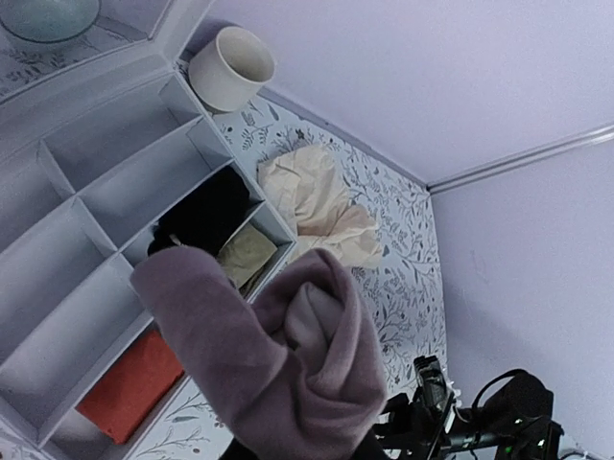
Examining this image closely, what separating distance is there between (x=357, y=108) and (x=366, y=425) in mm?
548

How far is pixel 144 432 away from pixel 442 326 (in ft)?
2.352

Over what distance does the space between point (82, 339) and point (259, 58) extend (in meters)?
0.368

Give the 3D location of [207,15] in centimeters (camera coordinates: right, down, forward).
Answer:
(-11.9, -26.0, 33.7)

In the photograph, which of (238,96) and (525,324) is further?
(525,324)

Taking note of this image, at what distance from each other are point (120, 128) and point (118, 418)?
27.3cm

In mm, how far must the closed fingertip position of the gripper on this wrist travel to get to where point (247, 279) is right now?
235

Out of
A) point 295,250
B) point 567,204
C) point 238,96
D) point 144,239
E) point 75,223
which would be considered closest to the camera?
point 75,223

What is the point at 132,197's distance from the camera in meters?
0.292

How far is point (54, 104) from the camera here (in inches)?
7.94

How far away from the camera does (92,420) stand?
0.183 meters

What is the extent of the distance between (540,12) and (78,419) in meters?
0.719

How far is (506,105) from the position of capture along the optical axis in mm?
529

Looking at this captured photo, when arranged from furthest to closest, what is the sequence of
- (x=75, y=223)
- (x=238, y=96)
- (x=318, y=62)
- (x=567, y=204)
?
(x=567, y=204) > (x=318, y=62) > (x=238, y=96) > (x=75, y=223)

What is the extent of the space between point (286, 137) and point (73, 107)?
0.314 meters

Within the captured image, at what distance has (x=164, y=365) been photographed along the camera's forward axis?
0.786 ft

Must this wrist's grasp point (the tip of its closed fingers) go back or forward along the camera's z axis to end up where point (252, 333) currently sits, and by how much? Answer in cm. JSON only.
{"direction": "back", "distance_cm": 2.4}

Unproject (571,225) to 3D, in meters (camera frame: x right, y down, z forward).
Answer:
(0.652, 0.001, 0.616)

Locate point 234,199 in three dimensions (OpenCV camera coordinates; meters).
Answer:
(-0.069, -0.025, 0.320)

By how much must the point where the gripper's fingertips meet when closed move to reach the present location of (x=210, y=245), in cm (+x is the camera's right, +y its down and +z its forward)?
(-8.5, -3.3, 19.4)

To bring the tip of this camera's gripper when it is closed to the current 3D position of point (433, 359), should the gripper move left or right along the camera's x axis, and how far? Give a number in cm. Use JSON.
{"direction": "right", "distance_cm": 13.1}

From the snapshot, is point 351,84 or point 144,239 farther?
point 351,84

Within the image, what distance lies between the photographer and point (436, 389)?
0.283 metres

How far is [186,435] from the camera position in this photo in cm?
27.0

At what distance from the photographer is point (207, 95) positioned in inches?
14.05

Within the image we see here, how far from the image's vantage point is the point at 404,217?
0.708 meters

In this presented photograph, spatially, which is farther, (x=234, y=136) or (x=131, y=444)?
(x=234, y=136)
